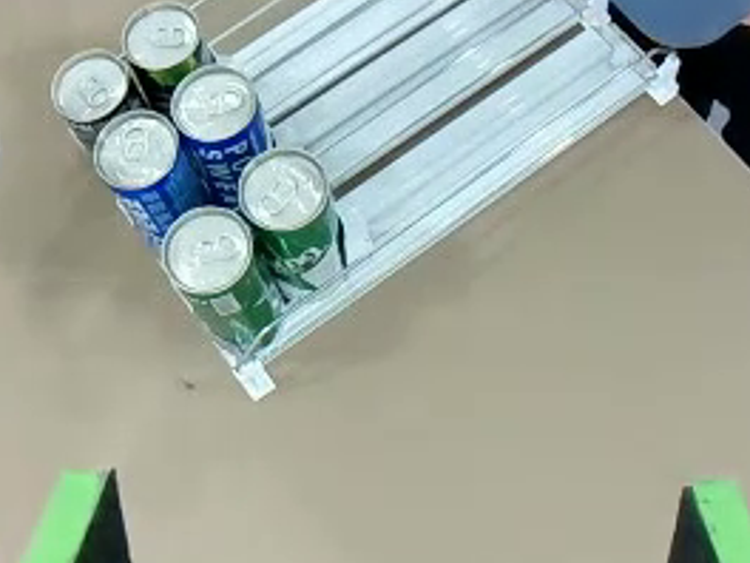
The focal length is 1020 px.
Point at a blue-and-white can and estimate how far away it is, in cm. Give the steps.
Pixel: (140, 160)
Edges: (118, 194), (182, 152)
Size in pixels = sqrt((182 - 118)^2 + (194 - 152)^2) = 77 px
Physical size: about 4.5 cm
Distance from the camera = focal length * physical size / size in pixels = 1020 * 4.5 / 77 = 59.6 cm
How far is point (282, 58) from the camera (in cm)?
76.1
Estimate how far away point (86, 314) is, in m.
0.699
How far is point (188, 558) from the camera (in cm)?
63.2
